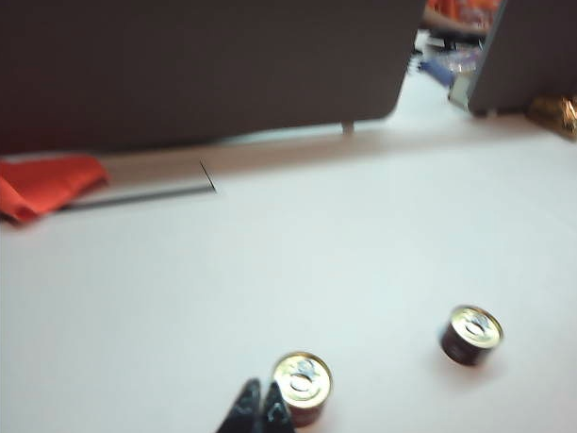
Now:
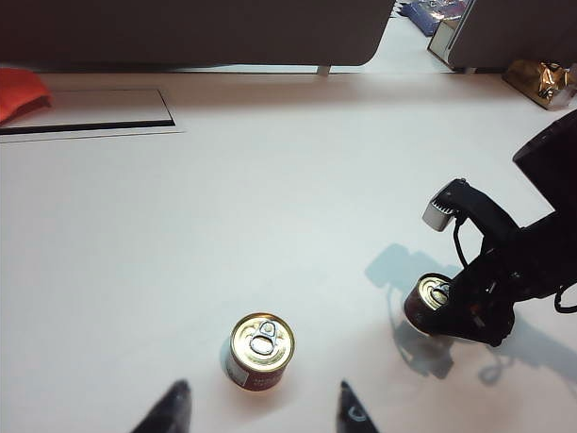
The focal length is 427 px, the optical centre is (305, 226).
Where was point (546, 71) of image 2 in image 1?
[568, 107]
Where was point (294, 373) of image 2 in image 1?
[335, 409]
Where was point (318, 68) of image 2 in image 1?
[342, 127]
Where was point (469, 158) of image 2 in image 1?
[497, 196]
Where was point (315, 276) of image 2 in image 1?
[351, 318]
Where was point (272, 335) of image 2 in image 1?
[309, 373]
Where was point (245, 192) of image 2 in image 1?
[281, 244]
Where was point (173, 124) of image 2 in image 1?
[214, 190]
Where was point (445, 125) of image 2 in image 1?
[471, 167]
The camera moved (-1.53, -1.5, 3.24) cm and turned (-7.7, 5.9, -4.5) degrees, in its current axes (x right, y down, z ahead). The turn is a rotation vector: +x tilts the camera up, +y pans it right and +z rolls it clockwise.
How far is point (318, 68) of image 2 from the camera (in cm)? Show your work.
In image 1: (342, 127)
Lens distortion: small
Corrected for the turn = (342, 127) rotated by (7.7, -5.9, 4.5) degrees = (309, 66)
Shift in x = 309 − 318 = -9 px, too small to triangulate
Depth ≈ 81.8 cm
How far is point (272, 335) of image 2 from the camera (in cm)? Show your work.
In image 1: (309, 373)
Lens distortion: small
Corrected for the turn = (309, 373) rotated by (7.7, -5.9, 4.5) degrees = (257, 310)
Shift in y = 310 − 335 = -25 px
Pixels from centre = 310 − 226 = 84 px
Depth = (focal length × move down − pixels from centre × move ahead) / shift = (427 × (-1.5) − 84 × 3.24) / (-25) = (-640.5 − 272.16) / (-25) = -912.66 / (-25) = 36.5 cm
